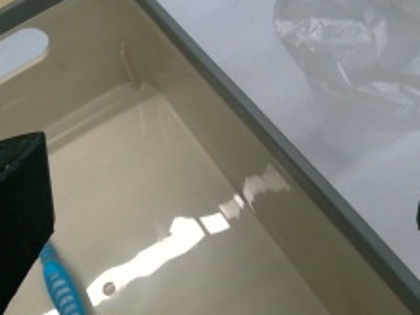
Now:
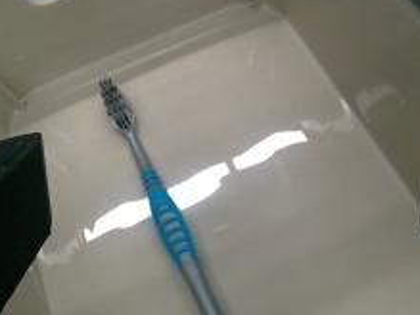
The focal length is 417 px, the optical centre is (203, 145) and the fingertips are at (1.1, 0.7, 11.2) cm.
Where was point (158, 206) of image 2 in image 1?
[51, 275]
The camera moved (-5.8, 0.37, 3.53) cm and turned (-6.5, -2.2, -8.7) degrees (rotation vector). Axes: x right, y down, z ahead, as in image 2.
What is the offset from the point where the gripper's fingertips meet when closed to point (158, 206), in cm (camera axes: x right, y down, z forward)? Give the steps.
In image 1: (51, 275)
Lens distortion: small
With the camera's turn undone = (51, 275) rotated by (6.5, 2.2, 8.7) degrees = (59, 201)
Parallax in x = 59 − 158 = -99 px
Pixels from centre = 59 − 203 = -144 px
Depth = (focal length × move right − pixels from centre × move ahead) / parallax = (417 × (-5.8) − (-144) × 3.53) / (-99) = (-2418.6 − (-508.32)) / (-99) = -1910.28 / (-99) = 19.3 cm
Right of the camera = (x − centre x) × depth / focal length = (158 − 203) × 19.3 / 417 = -2.1 cm
Down from the camera = (y − centre y) × depth / focal length = (206 − 145) × 19.3 / 417 = 2.8 cm
Offset = (right, down, depth) − fingertips = (-2.1, 2.8, 19.3) − (1.1, 0.7, 11.2) = (-3.2, 2.1, 8.1) cm
Is that point where the fingertips would close? no
